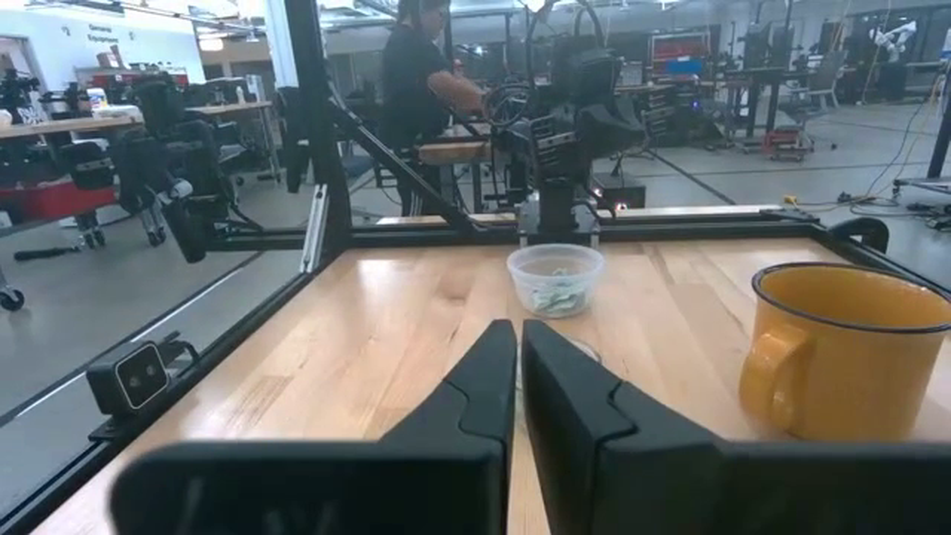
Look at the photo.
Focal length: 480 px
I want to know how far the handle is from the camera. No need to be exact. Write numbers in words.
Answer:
twenty-nine centimetres
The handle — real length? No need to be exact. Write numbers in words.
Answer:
six centimetres
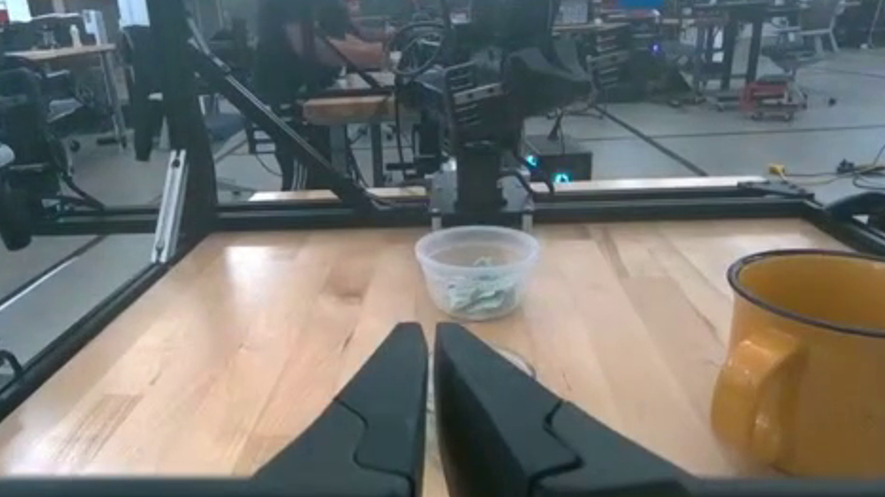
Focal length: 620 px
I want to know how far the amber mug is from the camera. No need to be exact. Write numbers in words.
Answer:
twenty-eight centimetres
